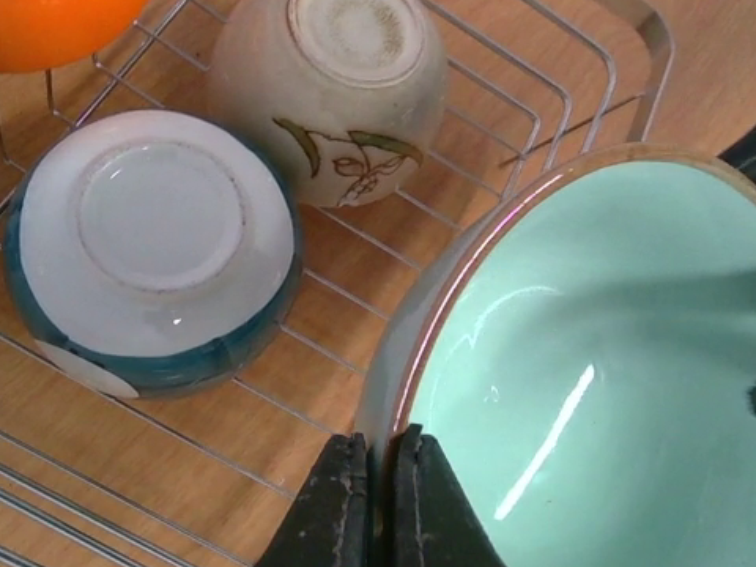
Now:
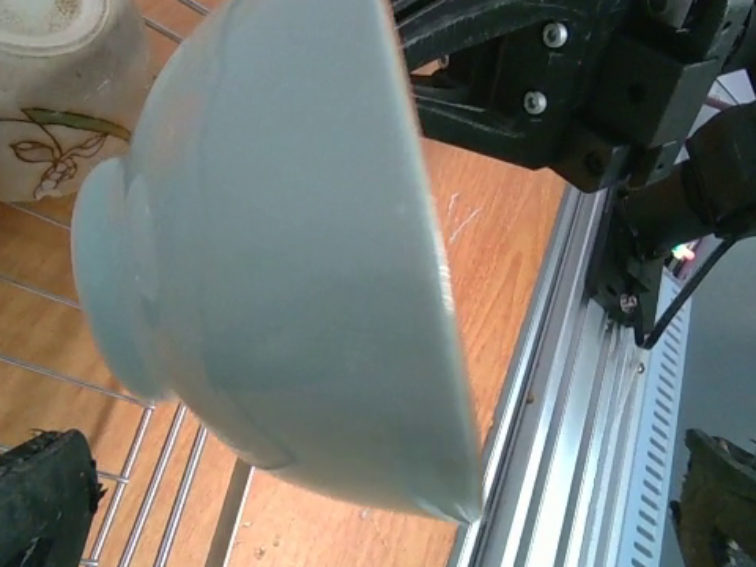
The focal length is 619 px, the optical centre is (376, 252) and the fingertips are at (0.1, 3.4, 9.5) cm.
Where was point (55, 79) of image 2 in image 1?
[377, 107]
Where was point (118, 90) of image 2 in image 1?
[418, 118]
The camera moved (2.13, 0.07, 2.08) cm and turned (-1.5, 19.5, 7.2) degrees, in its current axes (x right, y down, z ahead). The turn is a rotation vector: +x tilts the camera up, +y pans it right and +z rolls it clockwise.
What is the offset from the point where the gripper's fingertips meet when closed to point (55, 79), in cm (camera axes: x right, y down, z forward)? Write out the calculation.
Match in image 1: (377, 107)
Lens distortion: small
Without the rotation = (377, 107) rotated by (1.5, -19.5, -7.2) degrees = (136, 95)
Parallax in x = 136 − 55 = 81 px
Pixels from centre = 136 − 376 = -240 px
Depth = (focal length × move right − pixels from centre × move ahead) ÷ parallax = (619 × 2.13 − (-240) × 2.08) ÷ 81 = (1318.47 − (-499.2)) ÷ 81 = 1817.67 ÷ 81 = 22.4 cm
Right of the camera = (x − centre x) × depth ÷ focal length = (55 − 376) × 22.4 ÷ 619 = -11.6 cm
Down from the camera = (y − centre y) × depth ÷ focal length = (79 − 252) × 22.4 ÷ 619 = -6.3 cm
From the fingertips = (right, down, depth) − fingertips = (-11.6, -6.3, 22.4) − (0.1, 3.4, 9.5) = (-11.7, -9.7, 12.9) cm
Between the fingers? no
